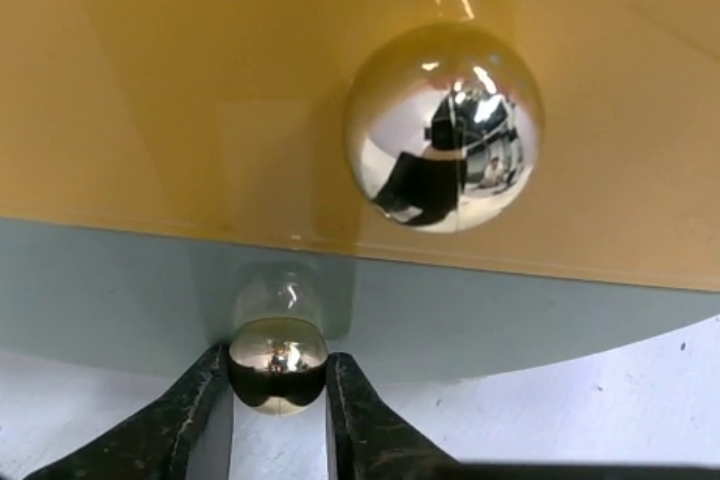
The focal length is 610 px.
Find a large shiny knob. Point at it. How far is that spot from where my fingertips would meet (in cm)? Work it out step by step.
Where the fingertips would meet: pixel (281, 366), depth: about 14.9 cm
Large shiny knob: pixel (444, 112), depth: about 6.7 cm
Ahead = object depth - fingertip depth = 6.7 - 14.9 = -8.2 cm
Right of the fingertips: about 2.1 cm
Down from the fingertips: about -3.7 cm
Total distance = sqrt(ahead^2 + right^2 + down^2) = sqrt((-8.2)^2 + 2.1^2 + (-3.7)^2) = 9.2 cm
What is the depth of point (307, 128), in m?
0.086
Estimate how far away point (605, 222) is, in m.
0.107
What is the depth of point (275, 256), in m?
0.112
